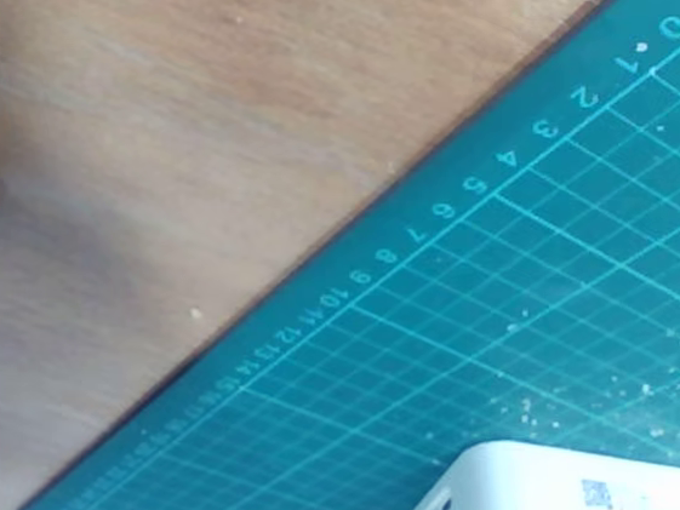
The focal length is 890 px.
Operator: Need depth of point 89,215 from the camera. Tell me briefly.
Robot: Maybe 29.3 cm.
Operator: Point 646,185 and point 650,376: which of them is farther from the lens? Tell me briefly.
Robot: The more distant is point 650,376.
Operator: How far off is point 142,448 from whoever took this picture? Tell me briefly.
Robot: 40.5 cm.
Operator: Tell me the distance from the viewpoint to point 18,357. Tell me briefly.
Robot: About 35.6 cm.
